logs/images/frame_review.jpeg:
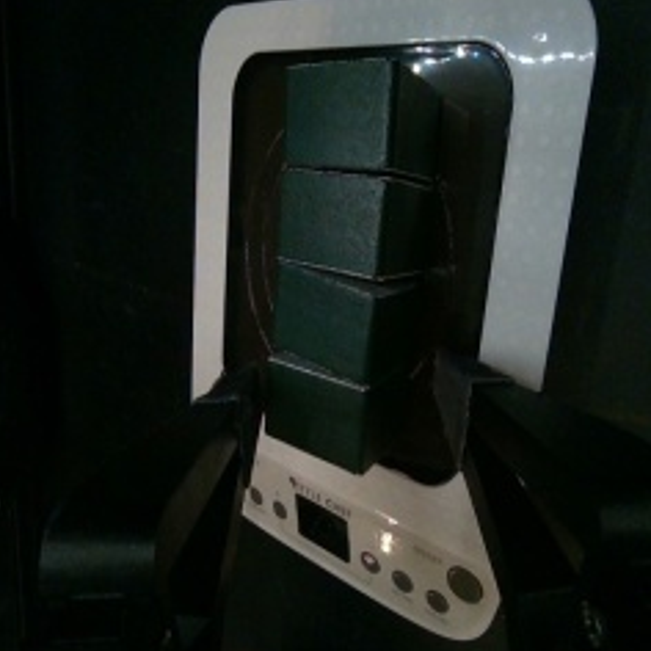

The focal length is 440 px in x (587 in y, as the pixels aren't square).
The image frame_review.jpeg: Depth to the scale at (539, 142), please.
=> 13.1cm
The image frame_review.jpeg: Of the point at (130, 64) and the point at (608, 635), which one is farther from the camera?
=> the point at (130, 64)
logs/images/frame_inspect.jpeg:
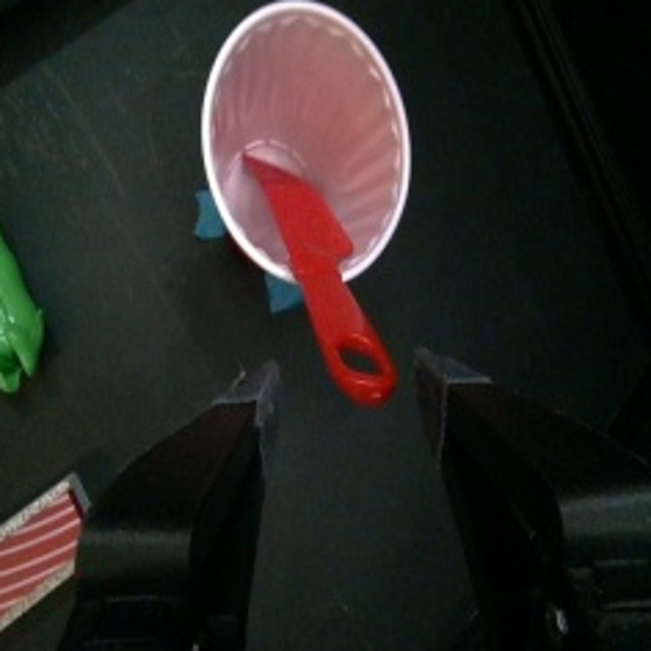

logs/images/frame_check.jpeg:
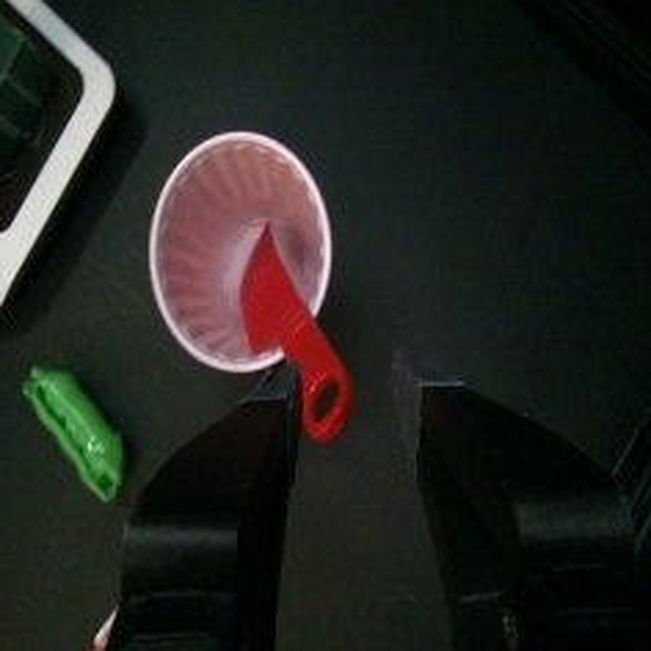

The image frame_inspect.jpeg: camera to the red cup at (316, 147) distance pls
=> 28.1cm
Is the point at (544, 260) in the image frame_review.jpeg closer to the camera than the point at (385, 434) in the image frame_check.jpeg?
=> yes
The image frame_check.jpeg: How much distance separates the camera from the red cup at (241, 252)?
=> 34.3cm
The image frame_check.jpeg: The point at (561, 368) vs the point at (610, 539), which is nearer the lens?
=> the point at (610, 539)
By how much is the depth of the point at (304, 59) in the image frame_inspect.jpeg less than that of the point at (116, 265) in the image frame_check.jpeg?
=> 12.7cm
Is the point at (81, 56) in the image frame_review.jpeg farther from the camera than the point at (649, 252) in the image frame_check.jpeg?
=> no
